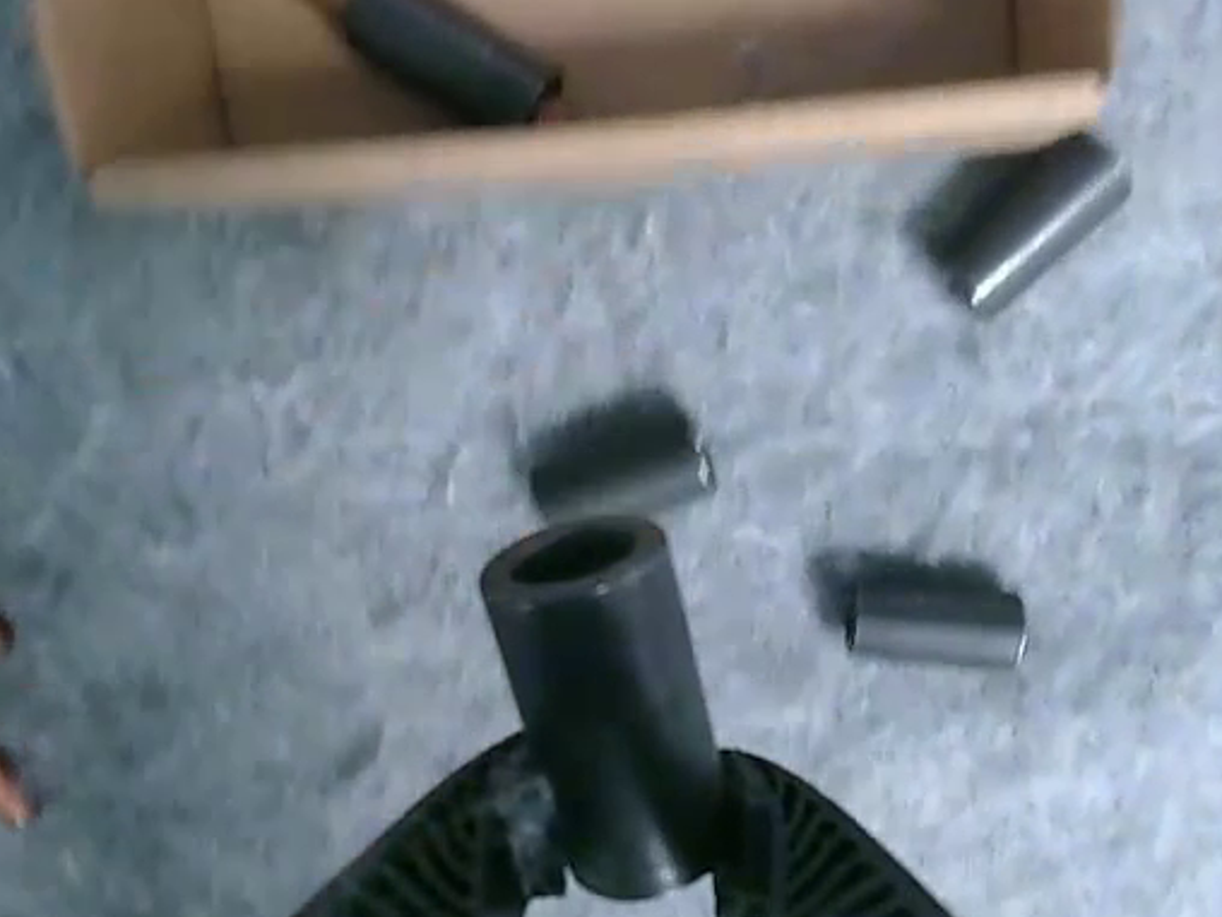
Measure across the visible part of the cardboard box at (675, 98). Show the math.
Actual size ≈ 15.2 cm
Endpoints: (54, 98), (1102, 98)
Size in the image = 1102 − 54 = 1048 px
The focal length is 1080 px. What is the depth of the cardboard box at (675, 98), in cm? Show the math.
Depth = focal length × actual size ÷ size in the image = 1080 × 15.2 ÷ 1048 = 15.7 cm
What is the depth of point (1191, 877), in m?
0.245
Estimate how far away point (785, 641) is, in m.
0.234
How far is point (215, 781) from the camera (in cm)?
24.5
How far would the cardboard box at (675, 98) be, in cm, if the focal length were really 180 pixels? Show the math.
Depth = focal length × actual size ÷ size in the image = 180 × 15.2 ÷ 1048 = 2.6 cm
